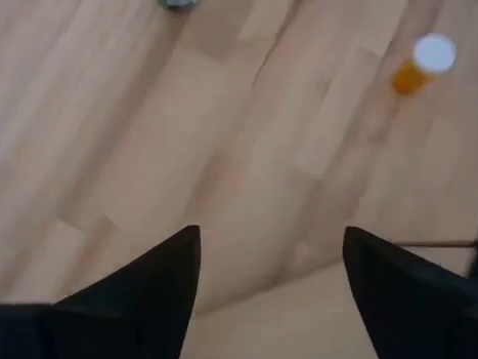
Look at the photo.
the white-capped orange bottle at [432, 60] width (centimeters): 3.7
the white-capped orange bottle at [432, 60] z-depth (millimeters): 367
